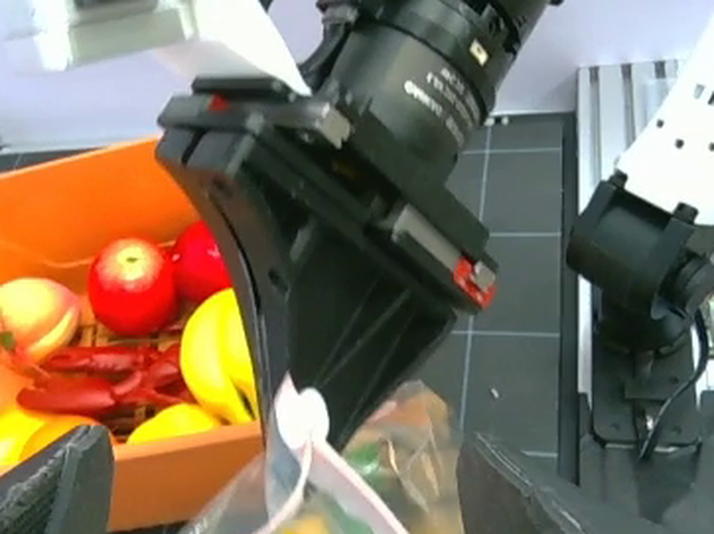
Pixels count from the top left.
Input: What's the grasp width for the deeper red apple at 131,272 in centimeters?
Output: 7.3 cm.
Input: which one closer to camera, the deeper red apple at 131,272 or the yellow fruit at 174,416?
Output: The yellow fruit.
Input: Determine the distance from the yellow fruit at 174,416 to the deeper red apple at 131,272. I need it in centimeters.
Output: 14.6 cm.
